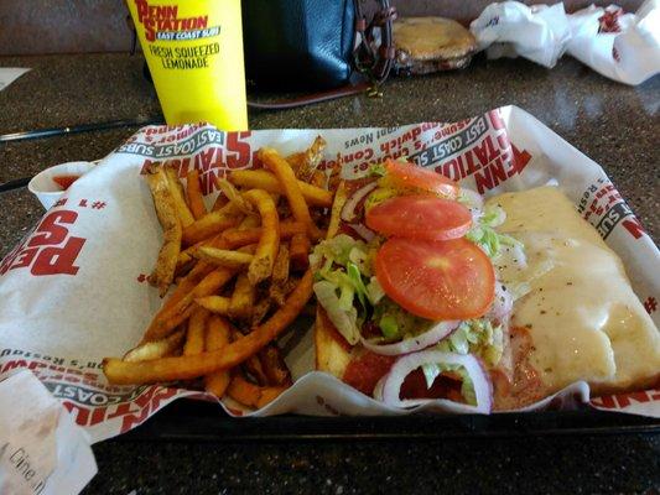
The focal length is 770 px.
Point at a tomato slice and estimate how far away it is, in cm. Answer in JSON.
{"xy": [436, 277], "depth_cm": 41.7}
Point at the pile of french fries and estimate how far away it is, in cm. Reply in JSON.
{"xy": [232, 276], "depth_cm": 48.7}
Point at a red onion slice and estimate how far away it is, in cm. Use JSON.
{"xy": [435, 357], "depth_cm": 41.2}
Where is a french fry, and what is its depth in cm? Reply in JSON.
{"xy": [214, 357], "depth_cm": 42.9}
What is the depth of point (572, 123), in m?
0.708
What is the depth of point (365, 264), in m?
0.451
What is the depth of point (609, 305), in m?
0.432
